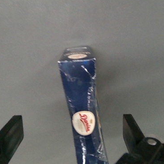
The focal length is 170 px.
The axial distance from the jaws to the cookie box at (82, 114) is 3 cm.
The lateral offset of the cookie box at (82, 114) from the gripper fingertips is 1 cm to the right.
